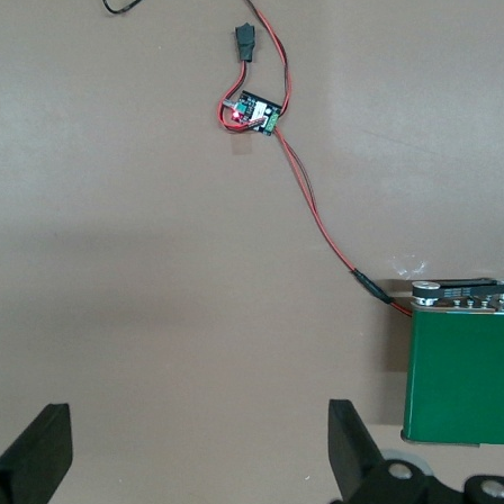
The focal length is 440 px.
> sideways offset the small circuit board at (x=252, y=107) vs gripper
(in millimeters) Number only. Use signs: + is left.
-35
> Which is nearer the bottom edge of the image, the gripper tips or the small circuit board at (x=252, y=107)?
the gripper tips
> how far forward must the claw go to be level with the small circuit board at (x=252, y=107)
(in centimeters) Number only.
34.1
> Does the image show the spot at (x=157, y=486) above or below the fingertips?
below
